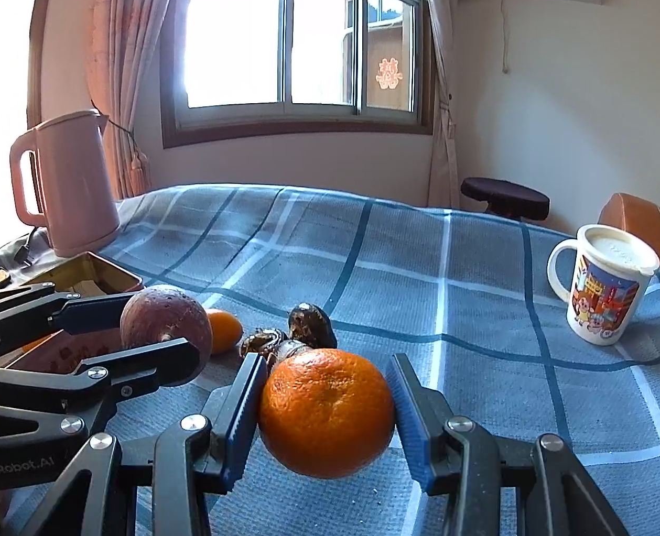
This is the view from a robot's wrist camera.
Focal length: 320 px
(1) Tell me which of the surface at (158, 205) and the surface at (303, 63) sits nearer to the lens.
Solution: surface at (158, 205)
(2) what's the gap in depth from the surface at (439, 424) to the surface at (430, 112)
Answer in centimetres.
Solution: 197.9
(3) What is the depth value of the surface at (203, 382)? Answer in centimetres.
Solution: 20.3
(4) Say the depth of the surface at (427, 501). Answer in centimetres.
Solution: 12.3
